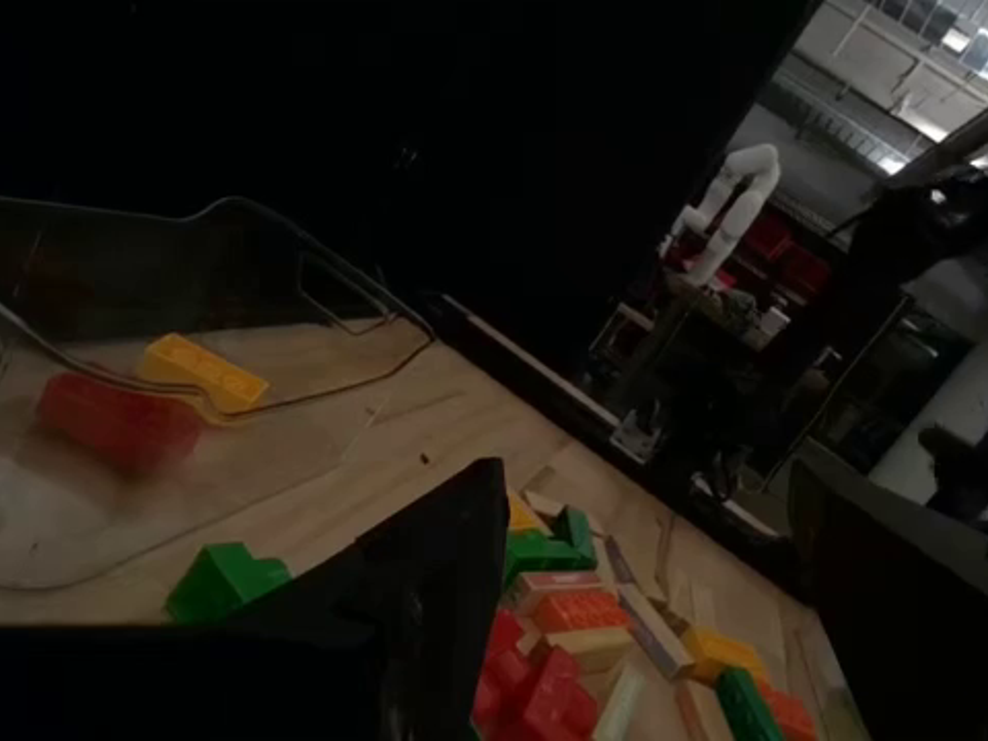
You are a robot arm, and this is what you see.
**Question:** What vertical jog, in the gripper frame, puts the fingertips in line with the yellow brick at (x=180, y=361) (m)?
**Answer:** Shift 0.070m down.

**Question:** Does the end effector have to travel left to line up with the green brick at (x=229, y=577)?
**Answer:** yes

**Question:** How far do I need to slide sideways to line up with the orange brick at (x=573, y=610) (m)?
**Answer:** Maybe 0.024m to the left.

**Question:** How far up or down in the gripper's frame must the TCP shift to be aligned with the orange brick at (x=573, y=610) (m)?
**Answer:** Shift 0.229m down.

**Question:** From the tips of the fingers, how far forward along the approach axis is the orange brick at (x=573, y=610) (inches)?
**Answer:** Around 9.9in forward.

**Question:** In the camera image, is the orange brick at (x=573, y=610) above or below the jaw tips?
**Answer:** In the camera image, the orange brick at (x=573, y=610) is below the jaw tips.

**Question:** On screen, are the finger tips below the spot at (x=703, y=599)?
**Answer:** No.

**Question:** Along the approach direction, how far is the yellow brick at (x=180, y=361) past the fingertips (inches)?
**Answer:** Roughly 10.8in ahead of the tips.

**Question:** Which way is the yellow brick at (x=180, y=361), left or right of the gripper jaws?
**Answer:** For the yellow brick at (x=180, y=361), it's left.

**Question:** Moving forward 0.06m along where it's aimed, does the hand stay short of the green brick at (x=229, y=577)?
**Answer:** yes

